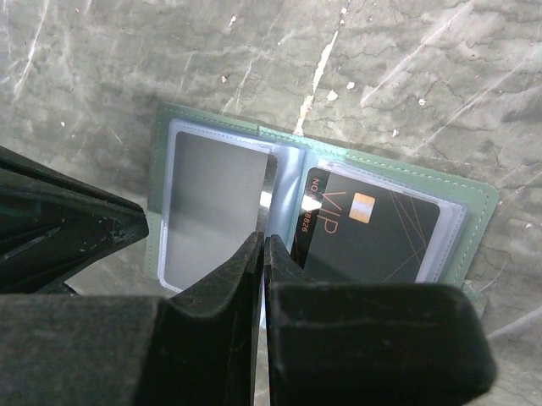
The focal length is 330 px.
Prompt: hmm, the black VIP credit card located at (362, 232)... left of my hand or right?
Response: Right

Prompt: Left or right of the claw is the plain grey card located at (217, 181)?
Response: Left

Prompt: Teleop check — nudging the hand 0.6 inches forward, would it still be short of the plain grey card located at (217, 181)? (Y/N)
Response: Y

